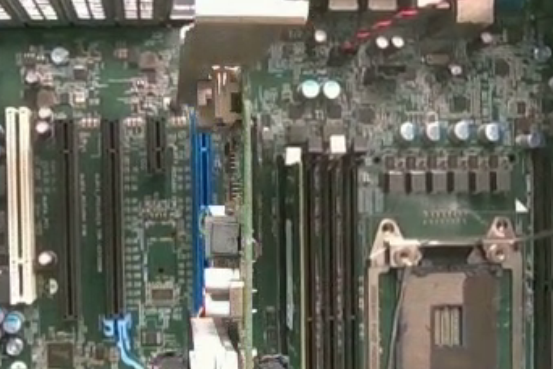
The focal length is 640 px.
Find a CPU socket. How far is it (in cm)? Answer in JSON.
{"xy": [450, 361], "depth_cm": 30.2}
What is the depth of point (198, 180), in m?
0.288
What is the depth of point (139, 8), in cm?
26.4
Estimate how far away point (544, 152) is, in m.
0.300
